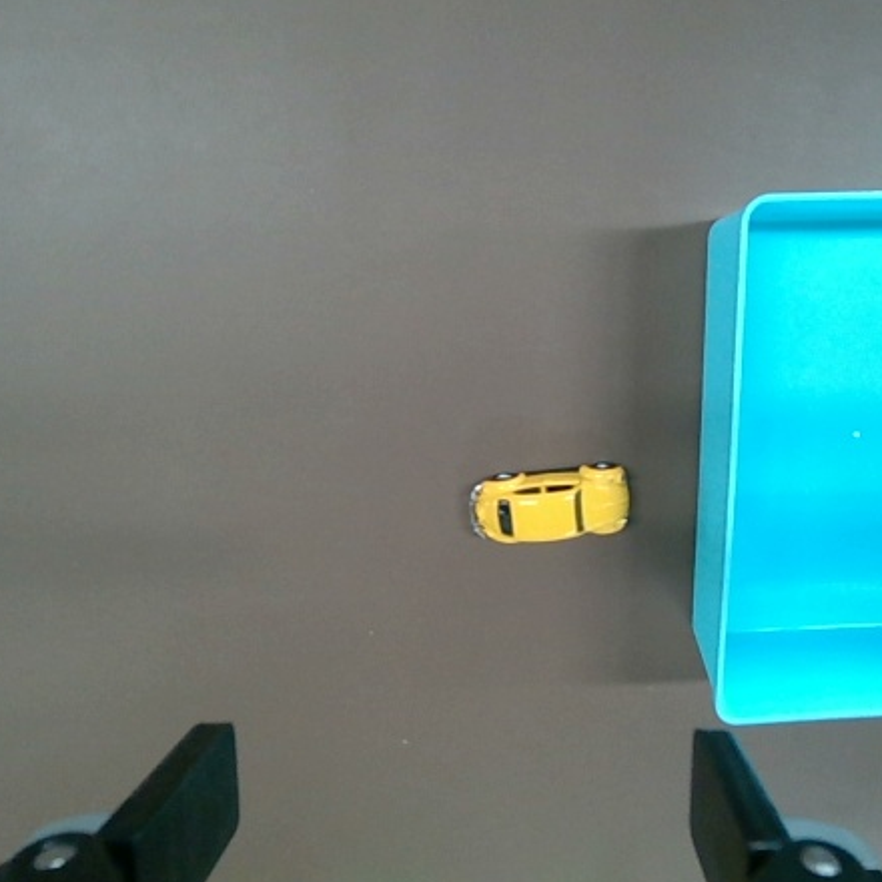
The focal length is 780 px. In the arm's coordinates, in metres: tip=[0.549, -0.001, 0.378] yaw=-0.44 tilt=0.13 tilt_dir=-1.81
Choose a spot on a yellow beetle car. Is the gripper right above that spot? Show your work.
Yellow beetle car: at (568, 502)
Spot straight below the gripper: (484, 415)
Error right in the picture ≈ 0.055 m
Error up in the picture ≈ -0.053 m
Picture right, in the arm's axes = (cos(yaw), sin(yaw)) = (cos(-0.44), sin(-0.44)) = (0.905, -0.426)
Picture up, in the arm's axes = (-sin(yaw), cos(yaw)) = (0.426, 0.905)
Move = error right × picture right + error up × picture up = 0.055 × (0.905, -0.426) + (-0.053) × (0.426, 0.905) = (0.027, -0.071) m
Goal = tip + move = (0.549, -0.001) + (0.027, -0.071) = (0.576, -0.072) m
Distance to move = √(0.027² + (-0.071)²) = 0.076 m
Lined up (within 0.02 m)? 0.076 ≥ 0.02, so no
